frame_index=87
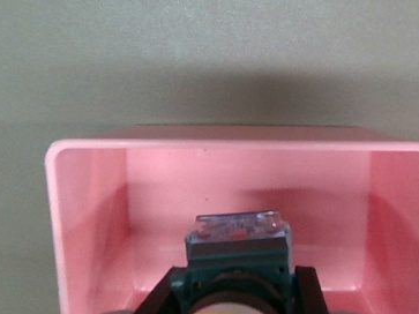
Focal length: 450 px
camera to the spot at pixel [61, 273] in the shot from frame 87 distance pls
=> 17.9 centimetres
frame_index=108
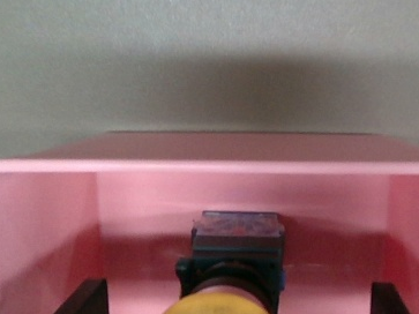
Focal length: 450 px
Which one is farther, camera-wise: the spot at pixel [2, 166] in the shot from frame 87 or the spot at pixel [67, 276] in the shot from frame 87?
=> the spot at pixel [2, 166] in the shot from frame 87
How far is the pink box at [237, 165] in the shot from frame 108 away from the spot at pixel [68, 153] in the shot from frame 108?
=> 5.5 centimetres
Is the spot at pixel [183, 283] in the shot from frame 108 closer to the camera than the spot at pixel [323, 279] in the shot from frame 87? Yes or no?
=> yes
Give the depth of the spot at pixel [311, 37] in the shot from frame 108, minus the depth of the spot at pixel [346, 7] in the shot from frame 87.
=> -3.3 centimetres
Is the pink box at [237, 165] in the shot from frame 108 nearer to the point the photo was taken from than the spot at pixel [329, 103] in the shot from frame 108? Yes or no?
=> yes
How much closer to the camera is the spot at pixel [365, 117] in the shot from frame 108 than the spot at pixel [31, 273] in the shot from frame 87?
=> 7.7 centimetres
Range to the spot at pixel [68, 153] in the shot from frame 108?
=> 14.8 centimetres
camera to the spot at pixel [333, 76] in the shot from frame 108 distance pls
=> 18.1 centimetres
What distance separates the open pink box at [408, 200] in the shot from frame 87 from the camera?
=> 18.2 centimetres
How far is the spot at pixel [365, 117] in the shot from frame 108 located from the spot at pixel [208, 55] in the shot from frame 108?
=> 7.2 centimetres
